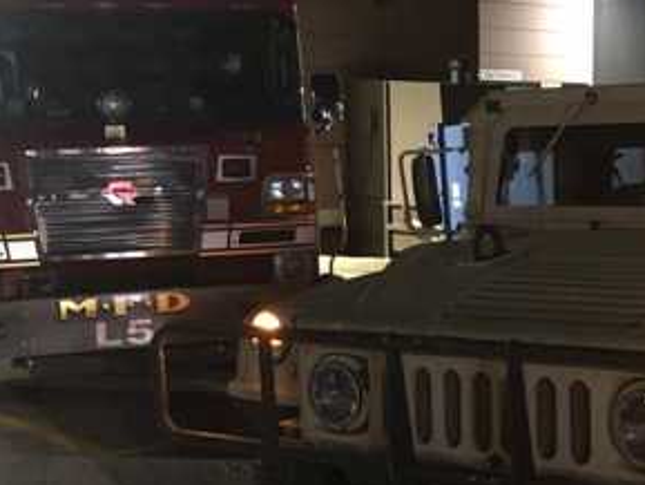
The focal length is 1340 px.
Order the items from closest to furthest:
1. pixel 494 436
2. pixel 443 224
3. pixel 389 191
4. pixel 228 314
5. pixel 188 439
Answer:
pixel 494 436 < pixel 188 439 < pixel 443 224 < pixel 228 314 < pixel 389 191

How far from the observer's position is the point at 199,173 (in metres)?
8.01

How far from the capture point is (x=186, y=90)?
26.8 feet

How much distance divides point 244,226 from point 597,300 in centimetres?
464

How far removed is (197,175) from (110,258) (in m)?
0.69

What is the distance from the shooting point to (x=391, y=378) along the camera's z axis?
3640 mm

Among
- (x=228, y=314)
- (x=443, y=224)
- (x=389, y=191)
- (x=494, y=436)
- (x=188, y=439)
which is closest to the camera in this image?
(x=494, y=436)

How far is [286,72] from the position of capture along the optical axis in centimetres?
829

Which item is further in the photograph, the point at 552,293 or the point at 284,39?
the point at 284,39

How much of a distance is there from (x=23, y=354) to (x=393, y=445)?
446cm

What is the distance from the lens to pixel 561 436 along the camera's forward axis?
133 inches

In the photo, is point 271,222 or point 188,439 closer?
point 188,439

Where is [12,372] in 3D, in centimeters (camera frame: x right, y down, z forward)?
(-229, 97, 1034)

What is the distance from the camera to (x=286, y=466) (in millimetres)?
4038

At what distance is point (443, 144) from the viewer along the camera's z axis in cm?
1400

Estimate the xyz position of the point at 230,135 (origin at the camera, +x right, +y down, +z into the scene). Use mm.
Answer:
(-534, -635, 8080)

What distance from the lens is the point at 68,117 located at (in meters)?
7.96

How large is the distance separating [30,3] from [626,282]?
5.18m

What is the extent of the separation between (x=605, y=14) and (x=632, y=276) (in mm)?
21410

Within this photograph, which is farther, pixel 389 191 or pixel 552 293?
pixel 389 191

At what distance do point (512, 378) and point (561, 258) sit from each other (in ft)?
3.04

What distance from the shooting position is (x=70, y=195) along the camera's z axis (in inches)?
309

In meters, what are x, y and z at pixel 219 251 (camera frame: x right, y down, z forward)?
(-0.60, 0.05, 8.10)
